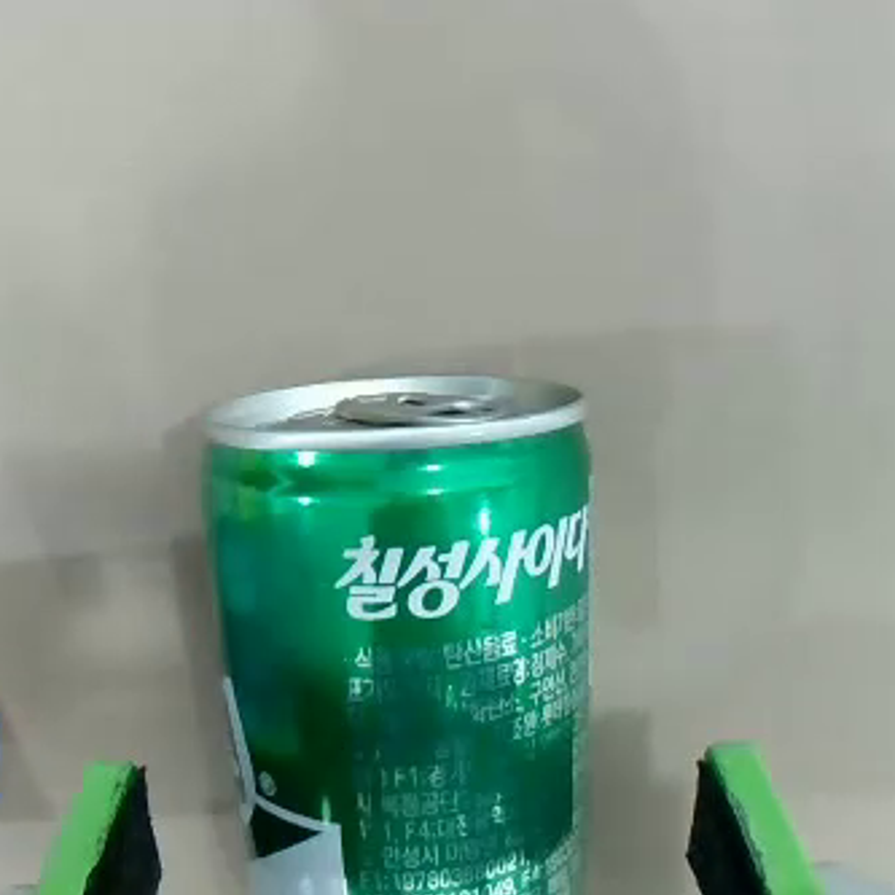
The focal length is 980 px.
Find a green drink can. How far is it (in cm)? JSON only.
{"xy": [393, 520], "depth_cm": 10.8}
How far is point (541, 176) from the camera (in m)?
0.143
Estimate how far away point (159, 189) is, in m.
0.146
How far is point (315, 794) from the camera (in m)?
0.118
